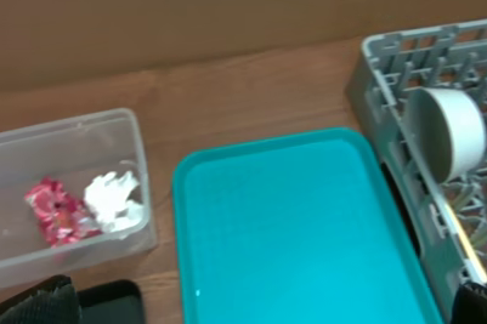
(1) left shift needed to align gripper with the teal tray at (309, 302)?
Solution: no
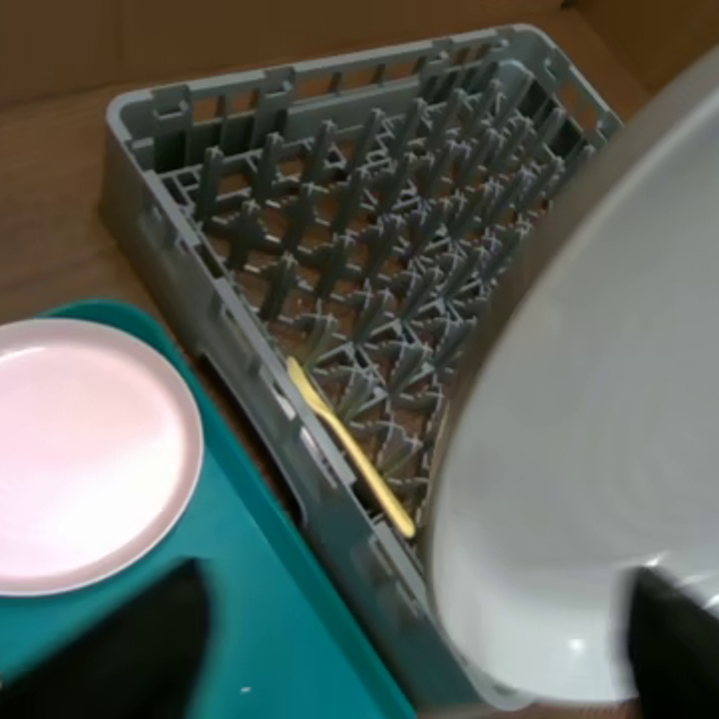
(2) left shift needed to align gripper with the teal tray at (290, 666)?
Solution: yes
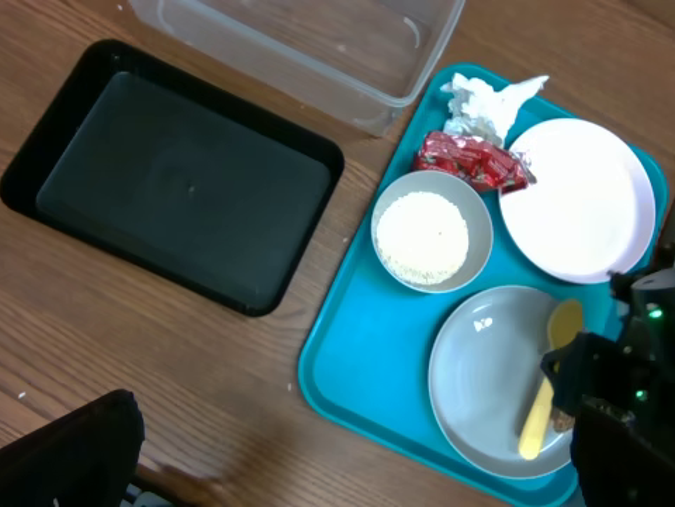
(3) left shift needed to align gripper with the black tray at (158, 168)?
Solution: yes
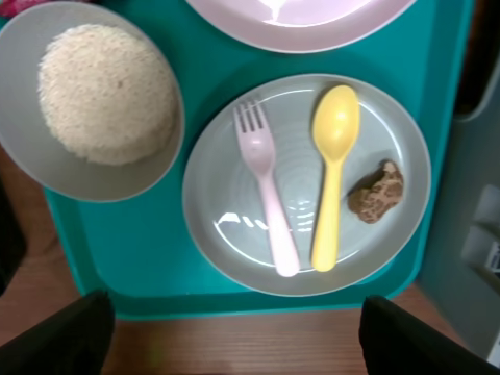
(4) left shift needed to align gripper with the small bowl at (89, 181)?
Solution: yes
